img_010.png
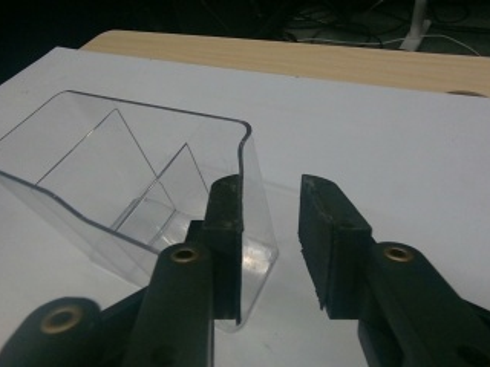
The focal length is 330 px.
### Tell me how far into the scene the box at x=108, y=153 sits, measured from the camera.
approximately 7.8 in

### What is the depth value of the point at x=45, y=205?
approximately 6.2 in

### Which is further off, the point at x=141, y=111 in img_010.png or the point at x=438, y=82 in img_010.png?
the point at x=438, y=82 in img_010.png

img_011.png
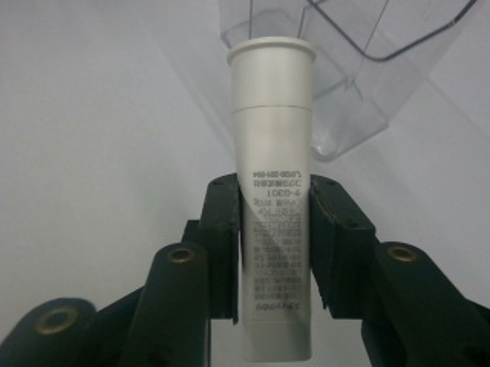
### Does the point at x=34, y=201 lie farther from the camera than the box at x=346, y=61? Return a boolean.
true

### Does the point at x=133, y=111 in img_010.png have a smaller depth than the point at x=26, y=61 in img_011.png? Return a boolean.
true

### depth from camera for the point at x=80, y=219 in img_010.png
approximately 5.0 in

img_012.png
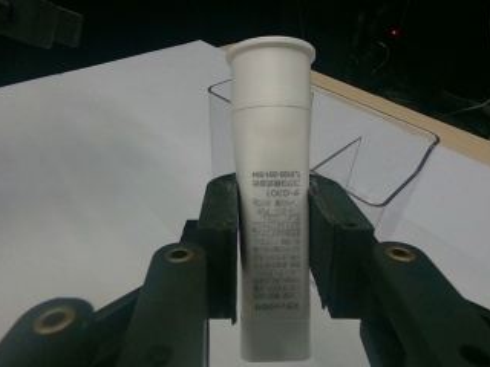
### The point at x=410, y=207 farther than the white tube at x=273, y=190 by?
approximately 8.0 in

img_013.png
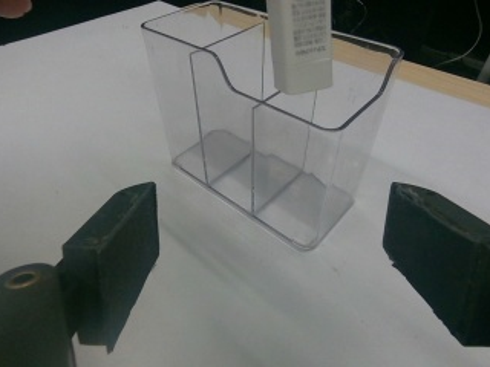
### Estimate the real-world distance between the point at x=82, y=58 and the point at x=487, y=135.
approximately 16.8 in

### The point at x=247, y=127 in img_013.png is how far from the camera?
approximately 6.5 in

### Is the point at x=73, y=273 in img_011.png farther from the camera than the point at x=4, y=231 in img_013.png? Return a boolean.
false

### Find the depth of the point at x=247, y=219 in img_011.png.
approximately 3.2 in

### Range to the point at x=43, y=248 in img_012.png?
approximately 9.3 in

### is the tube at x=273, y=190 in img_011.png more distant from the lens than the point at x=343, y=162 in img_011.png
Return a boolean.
false

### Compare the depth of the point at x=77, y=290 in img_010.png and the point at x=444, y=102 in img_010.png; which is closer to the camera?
the point at x=77, y=290 in img_010.png

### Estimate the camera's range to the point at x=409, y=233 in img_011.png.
approximately 7.4 in

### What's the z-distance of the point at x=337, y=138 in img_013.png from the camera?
approximately 5.3 in

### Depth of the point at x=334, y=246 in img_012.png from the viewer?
approximately 2.7 in

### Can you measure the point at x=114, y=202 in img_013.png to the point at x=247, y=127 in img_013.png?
approximately 3.8 in

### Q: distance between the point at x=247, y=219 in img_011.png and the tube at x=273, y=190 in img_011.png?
approximately 0.4 in

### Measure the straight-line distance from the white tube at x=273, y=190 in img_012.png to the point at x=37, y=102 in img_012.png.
approximately 16.5 in

